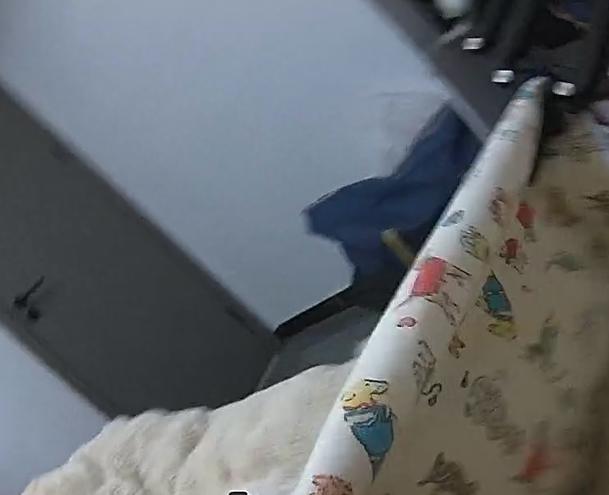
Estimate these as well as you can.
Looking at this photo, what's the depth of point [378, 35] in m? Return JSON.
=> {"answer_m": 1.70}
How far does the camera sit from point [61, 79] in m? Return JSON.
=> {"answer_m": 2.20}
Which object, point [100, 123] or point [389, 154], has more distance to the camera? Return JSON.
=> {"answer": "point [100, 123]"}
